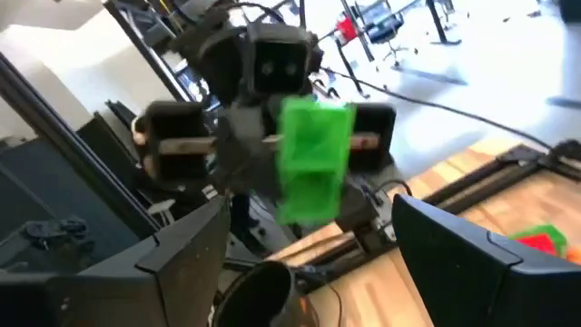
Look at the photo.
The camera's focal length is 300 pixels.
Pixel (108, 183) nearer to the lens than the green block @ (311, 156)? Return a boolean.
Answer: false
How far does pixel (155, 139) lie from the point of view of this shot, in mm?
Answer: Pixel (155, 139) sits about 199 millimeters away.
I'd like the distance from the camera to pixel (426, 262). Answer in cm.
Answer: The camera is 8.5 centimeters from pixel (426, 262).
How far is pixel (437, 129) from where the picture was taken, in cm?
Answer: The camera is 262.2 centimeters from pixel (437, 129).
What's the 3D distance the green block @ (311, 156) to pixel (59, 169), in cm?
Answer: Straight line: 359.7 centimeters.
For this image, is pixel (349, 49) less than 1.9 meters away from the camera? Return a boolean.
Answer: false
